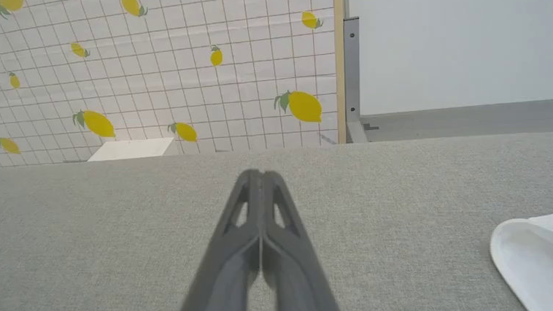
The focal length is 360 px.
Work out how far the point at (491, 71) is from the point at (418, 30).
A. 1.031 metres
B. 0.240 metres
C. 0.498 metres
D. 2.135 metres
B
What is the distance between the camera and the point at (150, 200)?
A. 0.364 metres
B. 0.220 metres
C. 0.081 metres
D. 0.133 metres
A
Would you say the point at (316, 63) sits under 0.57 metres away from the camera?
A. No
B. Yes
A
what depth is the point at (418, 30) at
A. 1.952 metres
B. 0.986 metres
B
